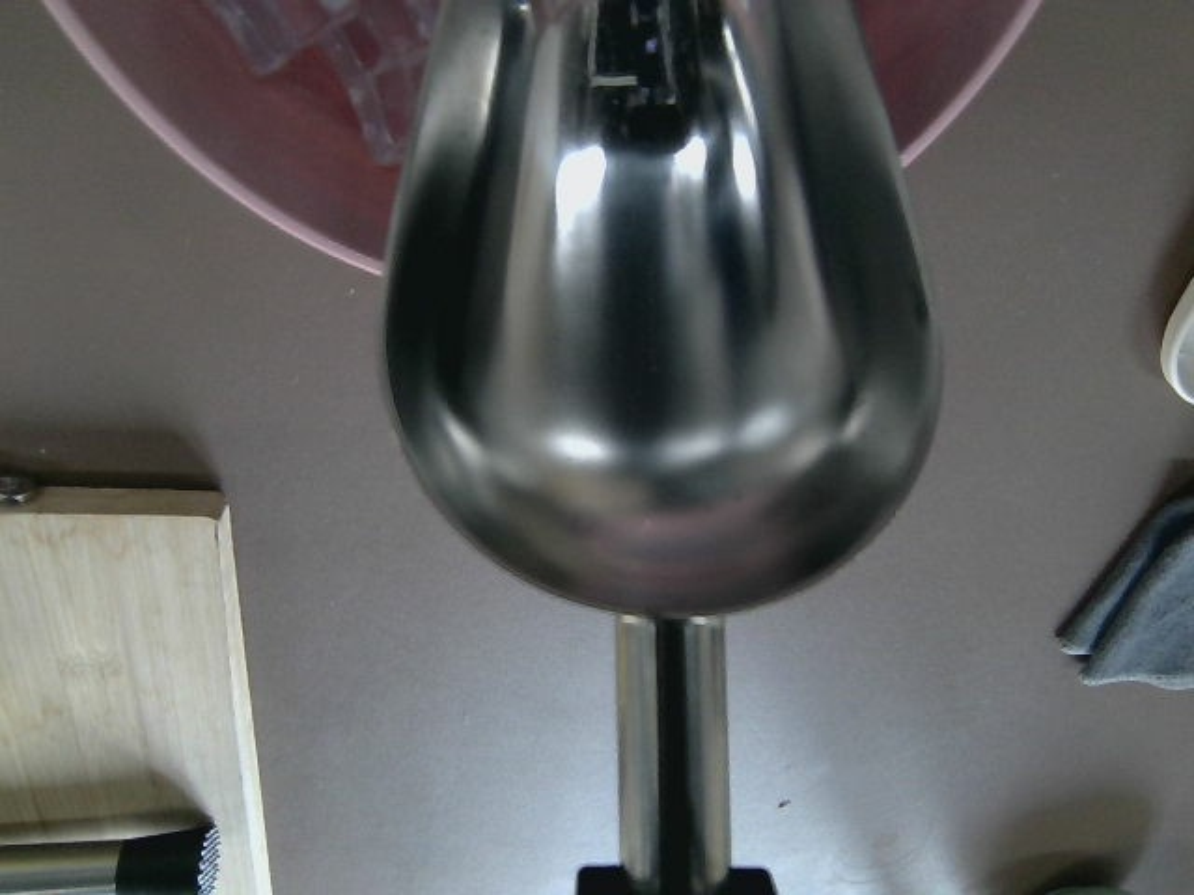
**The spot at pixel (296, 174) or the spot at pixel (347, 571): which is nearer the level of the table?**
The spot at pixel (347, 571) is lower.

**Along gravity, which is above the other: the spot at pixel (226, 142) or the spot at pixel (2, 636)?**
It's the spot at pixel (226, 142).

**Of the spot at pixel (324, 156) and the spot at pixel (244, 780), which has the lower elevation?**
It's the spot at pixel (244, 780).

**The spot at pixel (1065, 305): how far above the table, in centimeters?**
It's 0.0cm up.

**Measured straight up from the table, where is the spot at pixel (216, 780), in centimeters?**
Its height is 1.7cm.

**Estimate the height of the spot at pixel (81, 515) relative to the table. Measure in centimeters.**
Its height is 1.6cm.

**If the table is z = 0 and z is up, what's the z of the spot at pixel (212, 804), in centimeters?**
It's 1.7cm up.

